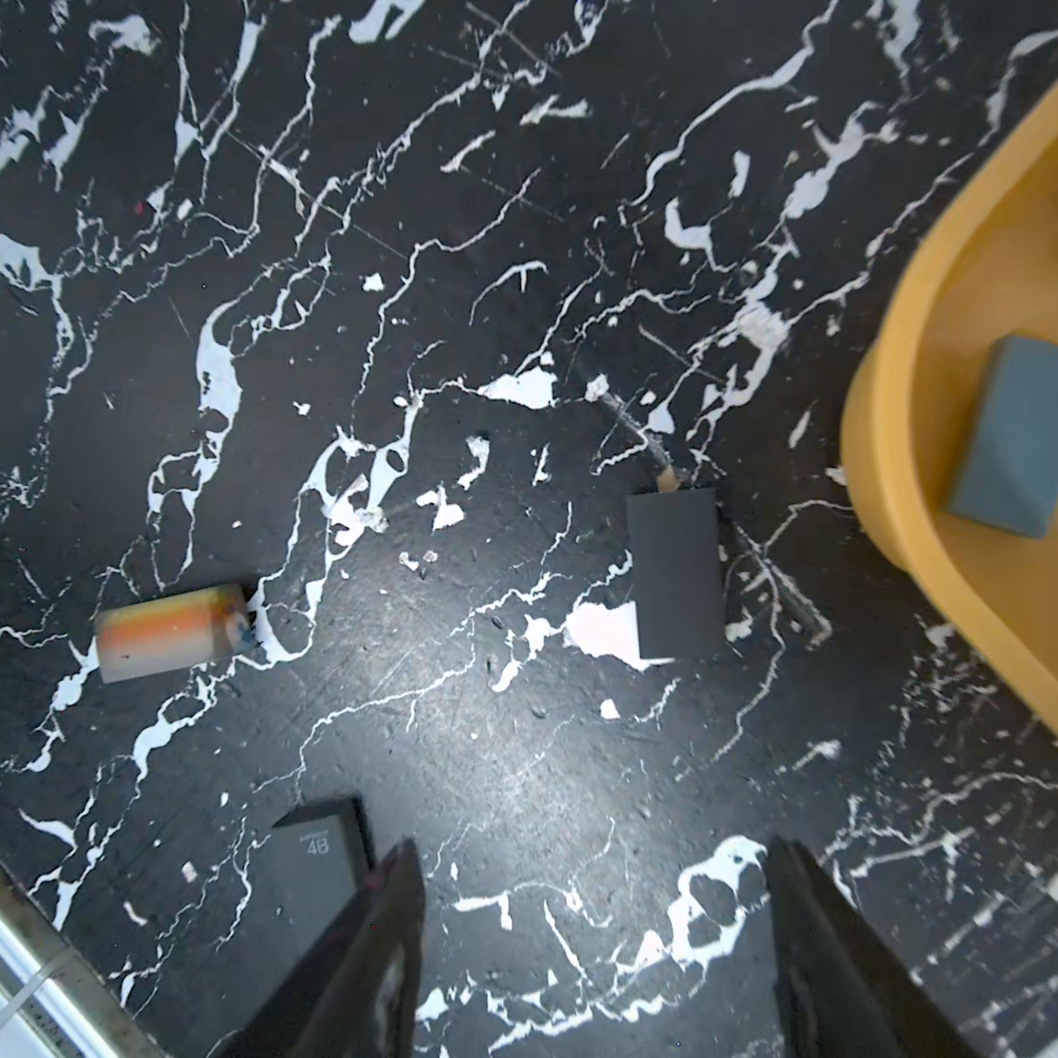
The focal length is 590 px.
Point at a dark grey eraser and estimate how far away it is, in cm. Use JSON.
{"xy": [674, 519], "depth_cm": 16.4}
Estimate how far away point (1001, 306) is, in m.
0.16
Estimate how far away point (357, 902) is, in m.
0.07
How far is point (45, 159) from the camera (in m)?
0.19
